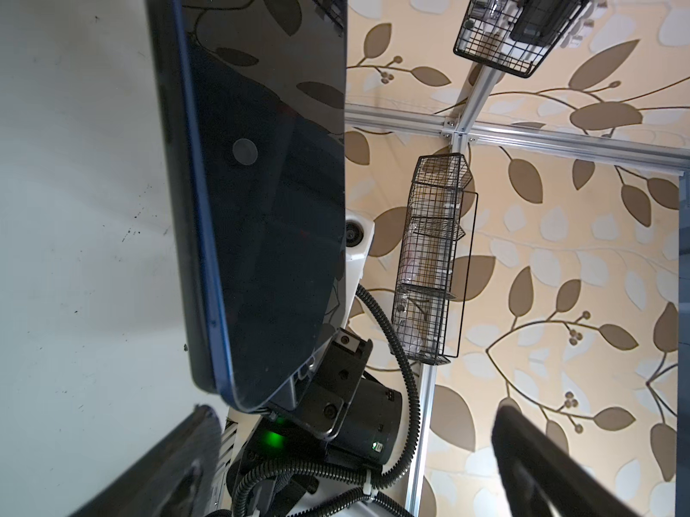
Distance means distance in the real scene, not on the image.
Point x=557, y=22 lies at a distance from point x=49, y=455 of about 58.7cm.
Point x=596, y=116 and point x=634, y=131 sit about 10.3cm from each other.
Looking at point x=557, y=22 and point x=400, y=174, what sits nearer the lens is point x=557, y=22.
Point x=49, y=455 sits 26.9cm from the camera.
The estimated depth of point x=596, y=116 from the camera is 58.4cm.
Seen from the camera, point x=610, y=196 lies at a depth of 65.3cm.
